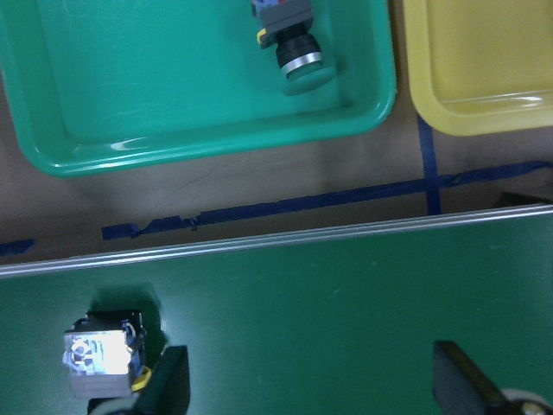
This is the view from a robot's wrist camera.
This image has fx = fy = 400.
- the spot at pixel (416, 180) vs the spot at pixel (131, 310), which is further away
- the spot at pixel (416, 180)
- the spot at pixel (119, 327) vs the spot at pixel (328, 219), which is further away
- the spot at pixel (328, 219)
- What is the distance between the spot at pixel (473, 185) and the spot at pixel (174, 19), measured point to point? No need to be exact.
- around 10 inches
- How far is the spot at pixel (131, 310) from the spot at pixel (104, 62)? No need to be exact.
- around 7 inches
- How far is the spot at pixel (104, 62) from where the picture was taken? No need to be exact.
- around 11 inches
- In this picture, how far from the camera is the spot at pixel (174, 19)? No need to be exact.
- around 11 inches
- Less than 30 inches from the camera: is that where the spot at pixel (473, 185) is?
- yes
